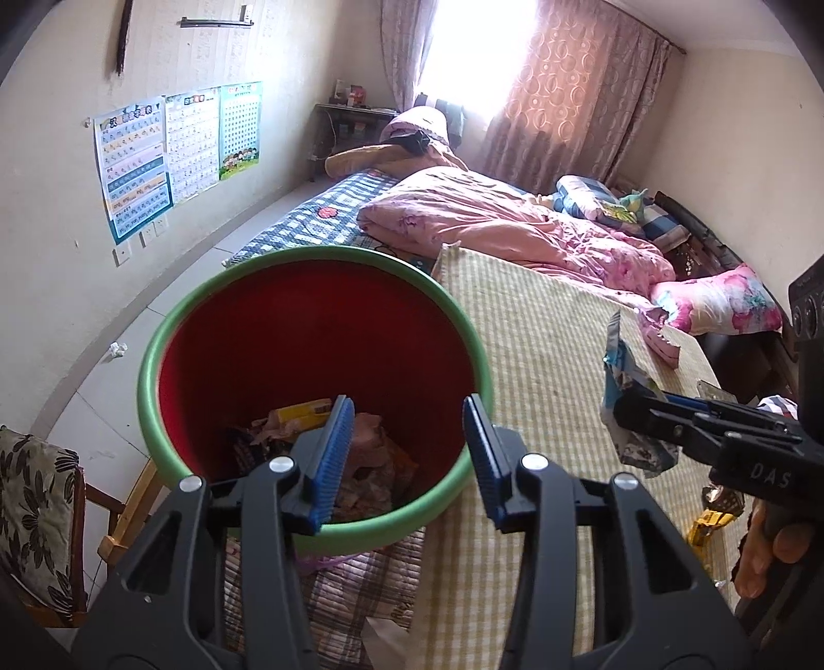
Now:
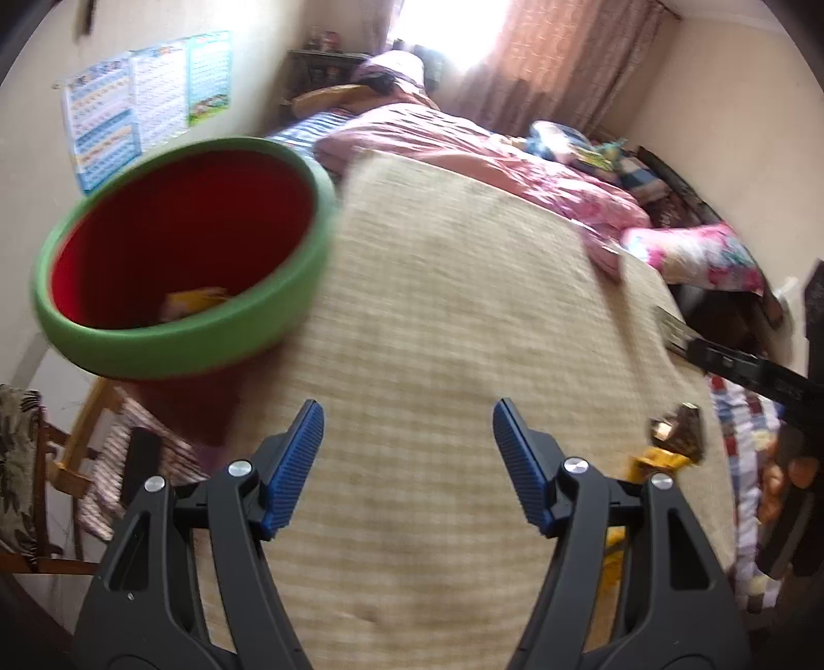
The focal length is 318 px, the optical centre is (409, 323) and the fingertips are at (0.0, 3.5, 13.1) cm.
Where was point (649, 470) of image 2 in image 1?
[705, 531]
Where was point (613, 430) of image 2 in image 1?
[679, 502]
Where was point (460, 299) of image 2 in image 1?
[570, 415]
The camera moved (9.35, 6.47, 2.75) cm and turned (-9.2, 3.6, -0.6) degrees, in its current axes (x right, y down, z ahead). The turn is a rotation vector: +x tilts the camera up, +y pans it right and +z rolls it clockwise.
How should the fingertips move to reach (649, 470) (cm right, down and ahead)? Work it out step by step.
Same point in image 1: (705, 531)
Lens distortion: too large to triangulate
Depth by eye ≈ 16.9 cm
Right of the camera ≈ 18.1 cm
Down from the camera ≈ 11.1 cm
Offset = (right, down, depth) - fingertips = (18.1, 11.1, 16.9) - (0.0, 3.5, 13.1) = (18.1, 7.6, 3.8) cm
Between the fingers? no
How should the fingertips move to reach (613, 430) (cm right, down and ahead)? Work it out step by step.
Same point in image 1: (679, 502)
Lens distortion: too large to triangulate
Depth by eye ≈ 21.8 cm
Right of the camera ≈ 17.3 cm
Down from the camera ≈ 9.0 cm
Offset = (right, down, depth) - fingertips = (17.3, 9.0, 21.8) - (0.0, 3.5, 13.1) = (17.3, 5.5, 8.7) cm
Between the fingers? no
